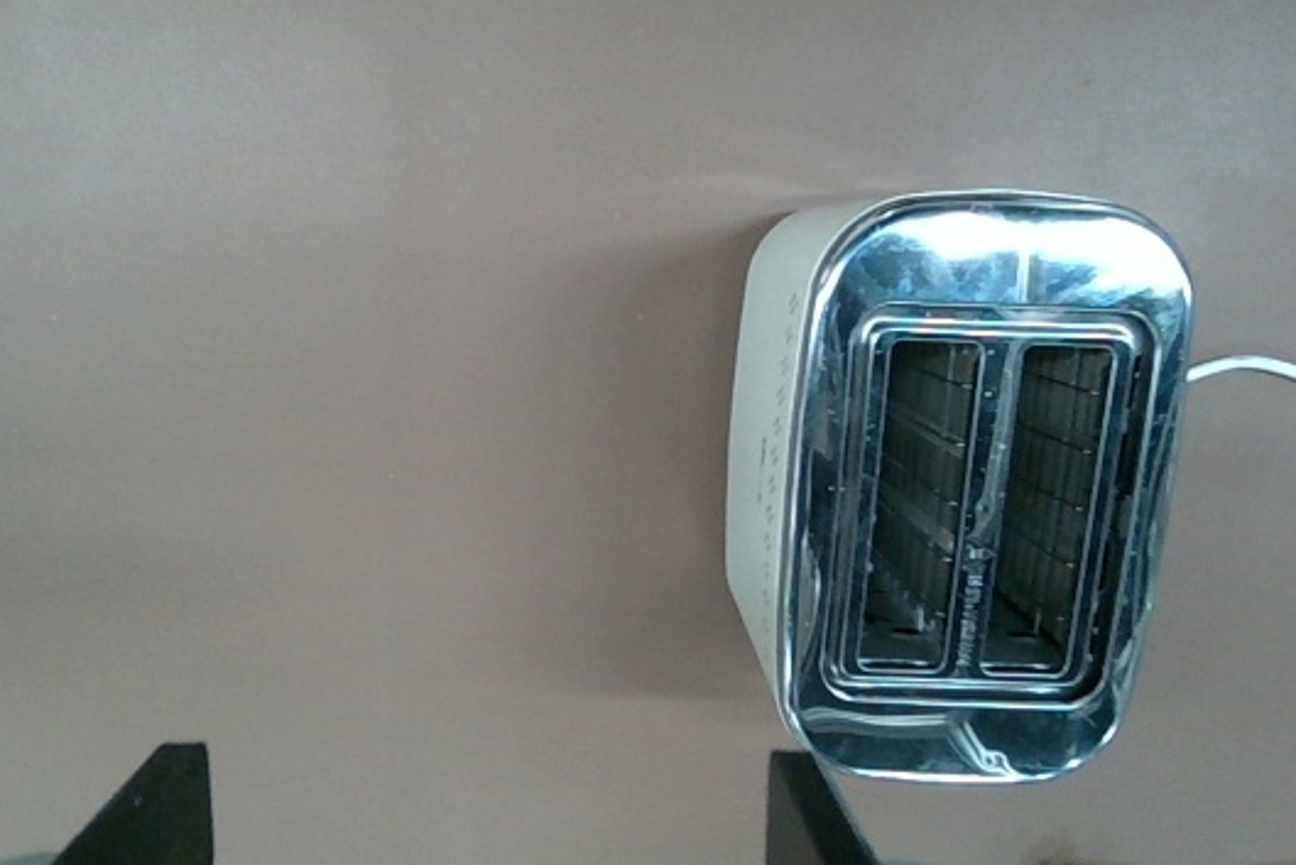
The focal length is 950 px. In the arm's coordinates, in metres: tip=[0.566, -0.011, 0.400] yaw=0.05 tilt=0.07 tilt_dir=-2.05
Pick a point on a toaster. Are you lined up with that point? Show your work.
Toaster: pixel (964, 483)
Where the gripper would land: (558, 407)
Offset right in the picture ≈ 0.170 m
Offset up in the picture ≈ -0.006 m
Picture right, in the arm's axes = (cos(yaw), sin(yaw)) = (cos(0.05), sin(0.05)) = (0.999, 0.050)
Picture up, in the arm's axes = (-sin(yaw), cos(yaw)) = (-0.050, 0.999)
Move = offset right * picture right + offset up * picture up = 0.170 * (0.999, 0.050) + (-0.006) * (-0.050, 0.999) = (0.170, 0.003) m
New position = tip + move = (0.566, -0.011) + (0.170, 0.003) = (0.736, -0.008) m
Distance to move = sqrt(0.170^2 + 0.003^2) = 0.170 m
Lined up (within 0.02 m)? 0.170 >= 0.02, so no
